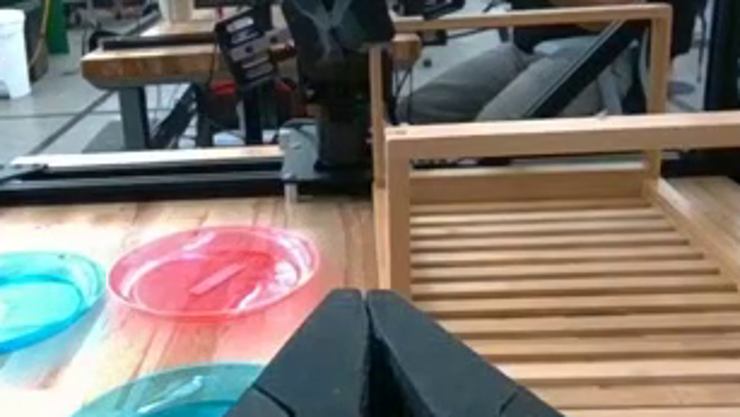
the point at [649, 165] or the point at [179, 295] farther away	point at [649, 165]
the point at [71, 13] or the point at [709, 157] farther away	point at [71, 13]
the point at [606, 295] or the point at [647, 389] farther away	point at [606, 295]
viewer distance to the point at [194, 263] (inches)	24.4
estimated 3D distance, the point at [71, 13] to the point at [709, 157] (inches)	227.2
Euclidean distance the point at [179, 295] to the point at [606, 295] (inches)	12.0
